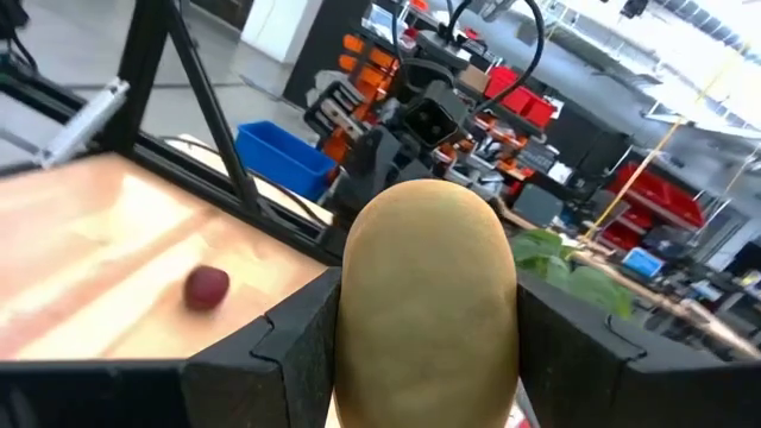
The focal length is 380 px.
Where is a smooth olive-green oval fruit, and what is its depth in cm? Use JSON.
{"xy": [426, 333], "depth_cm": 8.3}
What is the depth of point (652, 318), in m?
2.539
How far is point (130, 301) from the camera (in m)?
0.368
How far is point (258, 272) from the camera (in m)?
0.503
